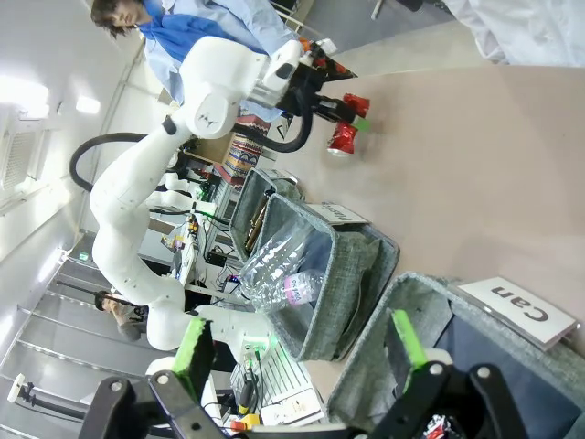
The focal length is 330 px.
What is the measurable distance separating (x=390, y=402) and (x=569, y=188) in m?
0.333

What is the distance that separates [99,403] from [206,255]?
2.599 m

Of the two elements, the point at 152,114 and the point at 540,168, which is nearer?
the point at 540,168

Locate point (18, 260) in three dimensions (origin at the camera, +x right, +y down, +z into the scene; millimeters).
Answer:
(-3391, 434, 3060)

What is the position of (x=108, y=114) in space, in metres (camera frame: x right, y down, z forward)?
(-3.050, -1.824, 4.665)

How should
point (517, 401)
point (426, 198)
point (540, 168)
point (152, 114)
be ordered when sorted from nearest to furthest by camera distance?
point (517, 401), point (540, 168), point (426, 198), point (152, 114)

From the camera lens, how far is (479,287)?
0.278 m

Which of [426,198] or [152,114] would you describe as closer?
[426,198]

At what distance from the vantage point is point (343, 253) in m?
0.435

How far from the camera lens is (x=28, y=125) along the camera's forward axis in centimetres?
234.3

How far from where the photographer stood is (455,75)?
44.1 cm

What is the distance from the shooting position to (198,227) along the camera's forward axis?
2.751m

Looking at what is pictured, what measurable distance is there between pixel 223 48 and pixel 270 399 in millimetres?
931

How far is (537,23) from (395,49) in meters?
2.096

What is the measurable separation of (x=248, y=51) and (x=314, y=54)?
0.119m

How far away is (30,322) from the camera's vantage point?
3.387 m

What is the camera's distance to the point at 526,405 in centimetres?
22.2

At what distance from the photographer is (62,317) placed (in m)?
3.811

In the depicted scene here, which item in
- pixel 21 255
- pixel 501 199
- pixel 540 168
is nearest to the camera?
pixel 540 168

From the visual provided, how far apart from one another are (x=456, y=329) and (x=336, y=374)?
0.813ft

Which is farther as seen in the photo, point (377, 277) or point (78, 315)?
point (78, 315)

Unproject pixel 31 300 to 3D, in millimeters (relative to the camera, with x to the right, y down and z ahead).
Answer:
(-3692, 1064, 3535)

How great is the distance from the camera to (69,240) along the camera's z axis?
15.056 ft
